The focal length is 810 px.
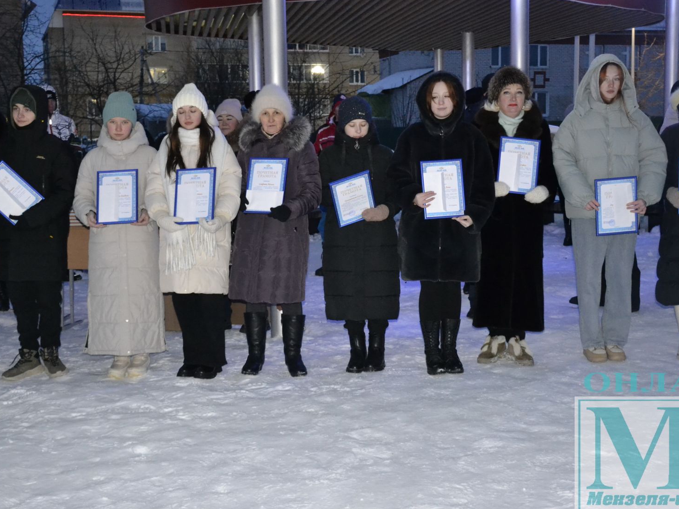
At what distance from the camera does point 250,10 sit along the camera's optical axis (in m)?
10.7

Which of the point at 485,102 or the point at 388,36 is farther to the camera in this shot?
the point at 388,36

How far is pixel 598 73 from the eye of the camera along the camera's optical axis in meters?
5.63

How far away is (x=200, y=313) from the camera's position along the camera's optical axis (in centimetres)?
565

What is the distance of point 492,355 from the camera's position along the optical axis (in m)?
5.96

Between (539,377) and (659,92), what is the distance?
4286 cm

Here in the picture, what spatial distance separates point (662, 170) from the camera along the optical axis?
565 cm

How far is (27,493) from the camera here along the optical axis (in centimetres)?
371

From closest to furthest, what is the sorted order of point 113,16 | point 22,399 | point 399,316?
point 22,399, point 399,316, point 113,16

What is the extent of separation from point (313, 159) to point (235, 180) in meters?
0.56

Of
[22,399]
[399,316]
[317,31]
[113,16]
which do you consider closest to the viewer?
[22,399]

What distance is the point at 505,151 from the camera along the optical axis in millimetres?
5637

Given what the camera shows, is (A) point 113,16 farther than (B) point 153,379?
Yes

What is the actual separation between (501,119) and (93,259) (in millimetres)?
3029

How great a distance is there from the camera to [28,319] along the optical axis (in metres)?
5.79

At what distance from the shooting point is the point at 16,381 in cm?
567

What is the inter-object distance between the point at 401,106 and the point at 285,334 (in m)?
35.8

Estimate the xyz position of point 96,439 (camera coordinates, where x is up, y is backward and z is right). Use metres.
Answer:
(-1.01, -4.42, -1.32)

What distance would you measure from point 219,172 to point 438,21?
24.6 ft

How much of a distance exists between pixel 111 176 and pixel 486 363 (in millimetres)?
2968

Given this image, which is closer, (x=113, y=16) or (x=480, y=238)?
(x=480, y=238)

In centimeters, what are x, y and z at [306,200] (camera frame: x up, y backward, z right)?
(36, -545, -22)

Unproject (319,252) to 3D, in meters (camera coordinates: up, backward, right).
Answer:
(0.03, -12.46, -0.31)
